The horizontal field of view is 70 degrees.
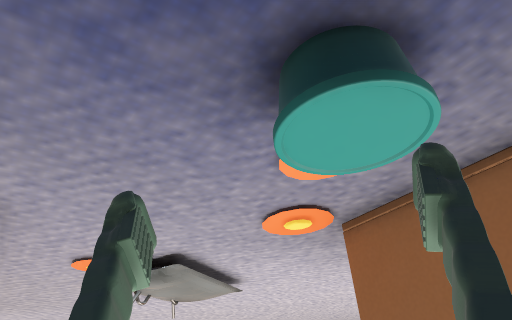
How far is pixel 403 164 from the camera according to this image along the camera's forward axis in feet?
1.40

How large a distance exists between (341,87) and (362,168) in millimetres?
108

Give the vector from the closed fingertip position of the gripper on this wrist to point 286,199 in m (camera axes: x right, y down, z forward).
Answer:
(0.031, 0.035, 0.312)

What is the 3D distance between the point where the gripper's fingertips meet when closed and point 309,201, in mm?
332

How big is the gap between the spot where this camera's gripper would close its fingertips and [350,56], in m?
0.11

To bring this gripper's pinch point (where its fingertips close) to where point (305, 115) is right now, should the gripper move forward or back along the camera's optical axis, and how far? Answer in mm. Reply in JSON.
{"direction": "forward", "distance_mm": 57}

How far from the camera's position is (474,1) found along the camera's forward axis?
23.8 centimetres

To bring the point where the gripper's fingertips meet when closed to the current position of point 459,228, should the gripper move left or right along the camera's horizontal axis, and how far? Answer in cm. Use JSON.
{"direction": "right", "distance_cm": 5.2}

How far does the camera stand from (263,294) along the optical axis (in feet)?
3.46

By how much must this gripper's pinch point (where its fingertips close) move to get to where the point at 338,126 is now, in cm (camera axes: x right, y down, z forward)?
(4.6, -4.1, 7.1)

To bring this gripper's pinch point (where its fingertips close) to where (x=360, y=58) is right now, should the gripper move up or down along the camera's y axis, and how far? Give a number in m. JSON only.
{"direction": "up", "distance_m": 0.080}

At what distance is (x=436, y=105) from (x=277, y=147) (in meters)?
0.11

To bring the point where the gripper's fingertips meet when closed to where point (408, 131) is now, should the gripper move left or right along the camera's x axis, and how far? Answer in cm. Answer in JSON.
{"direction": "right", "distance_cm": 9.8}

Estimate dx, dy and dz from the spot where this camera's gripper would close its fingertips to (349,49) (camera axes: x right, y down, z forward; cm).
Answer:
(5.0, -8.8, 5.5)

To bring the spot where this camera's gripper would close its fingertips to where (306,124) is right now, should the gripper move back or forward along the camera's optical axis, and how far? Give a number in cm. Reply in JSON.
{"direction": "forward", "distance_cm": 6.6}

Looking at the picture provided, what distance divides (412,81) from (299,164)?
10.6 centimetres

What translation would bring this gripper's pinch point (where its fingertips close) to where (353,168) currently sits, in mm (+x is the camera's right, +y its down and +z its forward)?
(71, -11, 124)

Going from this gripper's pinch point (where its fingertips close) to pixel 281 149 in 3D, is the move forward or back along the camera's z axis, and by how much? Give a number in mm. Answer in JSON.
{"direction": "forward", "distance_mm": 87}

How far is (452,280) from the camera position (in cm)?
10.4

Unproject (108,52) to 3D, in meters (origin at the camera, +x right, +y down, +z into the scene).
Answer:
(-0.102, -0.074, 0.252)
